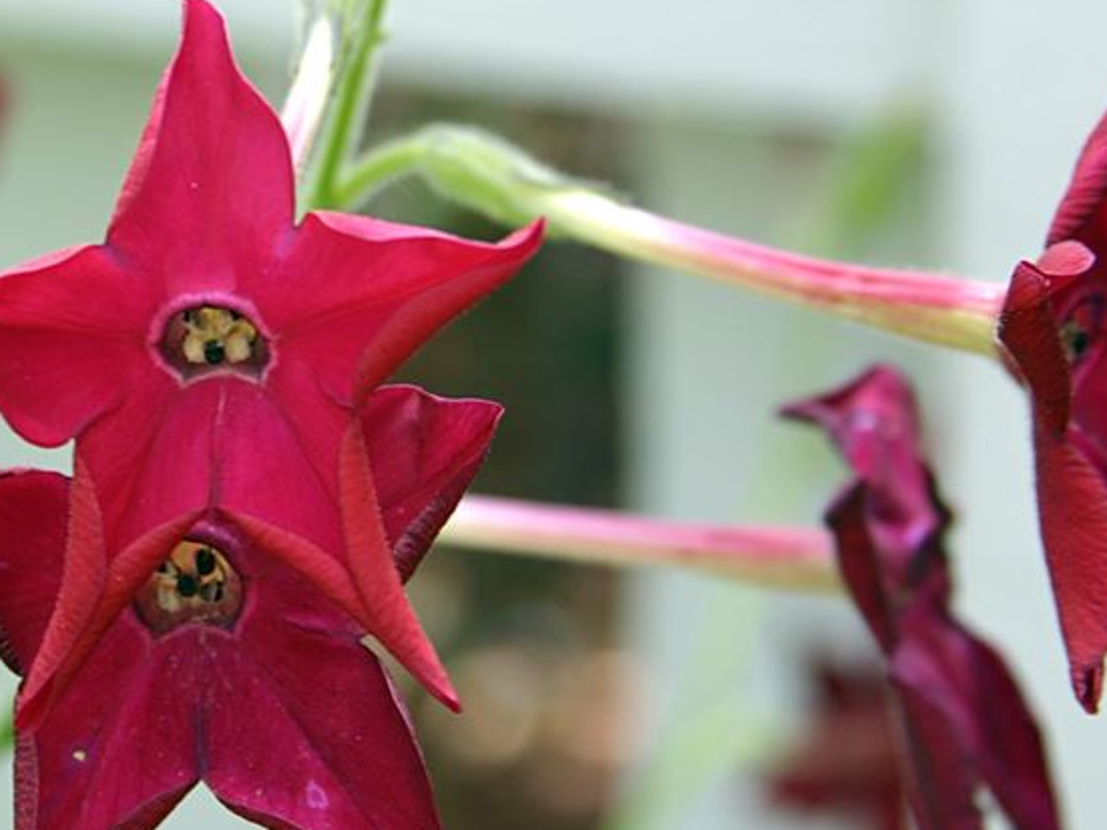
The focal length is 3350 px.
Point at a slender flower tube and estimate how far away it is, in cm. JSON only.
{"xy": [686, 246], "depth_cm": 23.2}
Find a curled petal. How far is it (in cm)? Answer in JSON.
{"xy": [23, 334], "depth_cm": 20.5}
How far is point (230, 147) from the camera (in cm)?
20.6
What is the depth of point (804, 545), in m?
0.26
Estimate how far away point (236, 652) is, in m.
0.21
